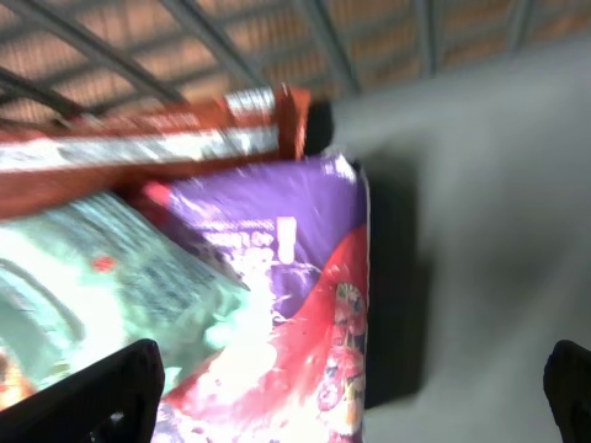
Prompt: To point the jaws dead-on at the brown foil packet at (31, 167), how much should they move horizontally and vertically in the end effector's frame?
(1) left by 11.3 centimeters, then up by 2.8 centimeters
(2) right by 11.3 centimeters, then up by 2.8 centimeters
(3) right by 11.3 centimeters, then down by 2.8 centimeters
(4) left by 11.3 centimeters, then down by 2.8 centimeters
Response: (1) left by 11.3 centimeters, then up by 2.8 centimeters

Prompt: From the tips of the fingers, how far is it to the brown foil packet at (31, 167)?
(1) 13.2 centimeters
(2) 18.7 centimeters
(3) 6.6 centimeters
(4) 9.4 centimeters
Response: (1) 13.2 centimeters

